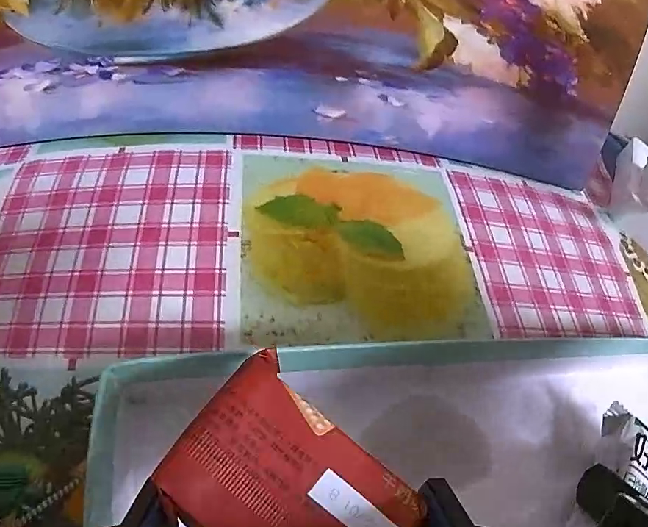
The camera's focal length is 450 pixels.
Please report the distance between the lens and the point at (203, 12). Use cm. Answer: Looks like 19.9 centimeters.
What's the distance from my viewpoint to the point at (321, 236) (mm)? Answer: The camera is 212 millimeters from the point at (321, 236).
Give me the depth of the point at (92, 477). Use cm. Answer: It's 10.6 centimeters away.
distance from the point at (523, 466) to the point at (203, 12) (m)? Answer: Looks like 0.256 meters.
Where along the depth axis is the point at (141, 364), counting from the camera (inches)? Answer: It's roughly 5.1 inches from the lens.
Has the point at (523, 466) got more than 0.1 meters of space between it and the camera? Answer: Yes
